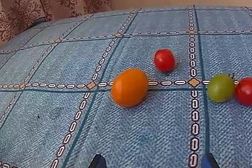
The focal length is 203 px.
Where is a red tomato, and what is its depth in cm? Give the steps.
Pixel: (164, 60)
Opposite edges: (153, 62), (175, 59)
Size in the image = √((175 − 153)² + (62 − 59)²) = 22 px
True size ≈ 2.5 cm
Distance from the camera = focal length × true size / size in the image = 203 × 2.5 / 22 = 23.1 cm
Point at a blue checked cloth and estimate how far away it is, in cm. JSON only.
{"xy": [155, 139], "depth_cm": 17.9}
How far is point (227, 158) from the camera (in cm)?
15.5
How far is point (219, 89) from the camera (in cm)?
18.6
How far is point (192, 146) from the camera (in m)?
0.169
